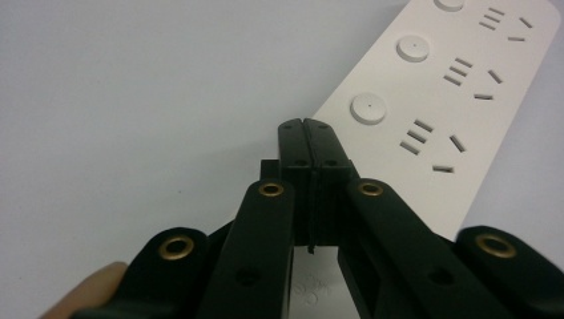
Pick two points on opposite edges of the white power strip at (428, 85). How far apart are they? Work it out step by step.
Actual span ≈ 7.2 cm
Edges: (366, 54), (510, 126)
Span in pixels = √((510 - 366)² + (126 - 54)²) = 161 px
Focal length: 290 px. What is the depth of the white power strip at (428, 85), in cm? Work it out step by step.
Distance from the camera = focal length × actual span / span in pixels = 290 × 7.2 / 161 = 13.0 cm
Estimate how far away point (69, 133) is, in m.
0.165
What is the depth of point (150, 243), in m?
0.062
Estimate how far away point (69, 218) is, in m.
0.143
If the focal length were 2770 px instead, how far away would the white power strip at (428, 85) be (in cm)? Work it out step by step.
Distance from the camera = focal length × actual span / span in pixels = 2770 × 7.2 / 161 = 123.9 cm
